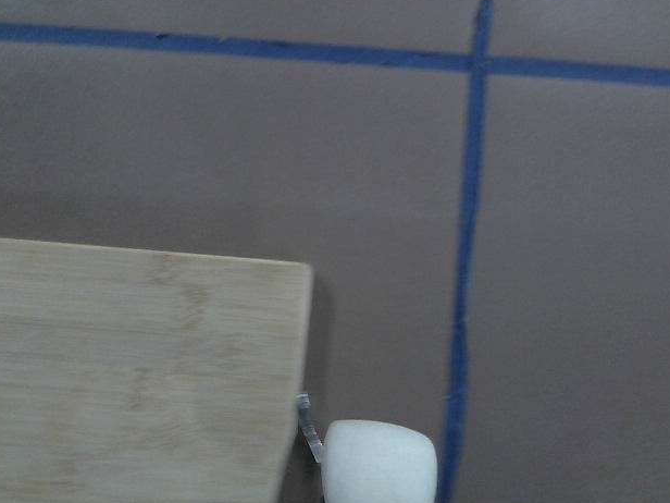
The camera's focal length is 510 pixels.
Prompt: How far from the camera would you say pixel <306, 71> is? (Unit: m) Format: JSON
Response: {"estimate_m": 0.266}

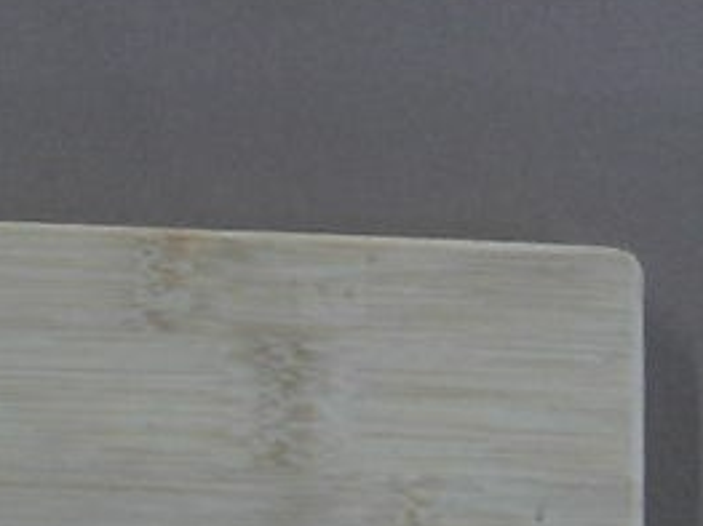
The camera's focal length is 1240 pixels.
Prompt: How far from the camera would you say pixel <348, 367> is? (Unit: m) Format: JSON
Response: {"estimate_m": 0.177}

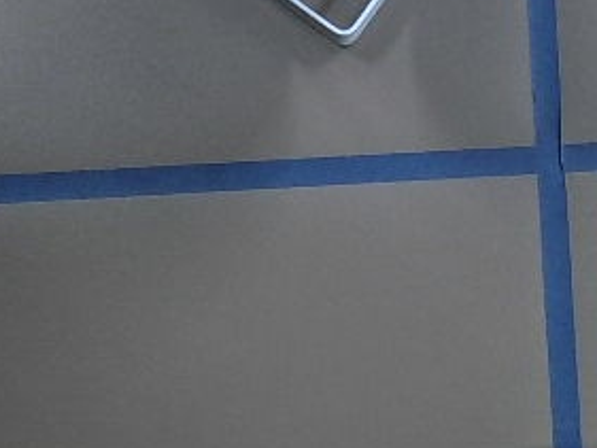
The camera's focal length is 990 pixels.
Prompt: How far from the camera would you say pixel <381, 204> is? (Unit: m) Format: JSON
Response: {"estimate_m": 0.342}

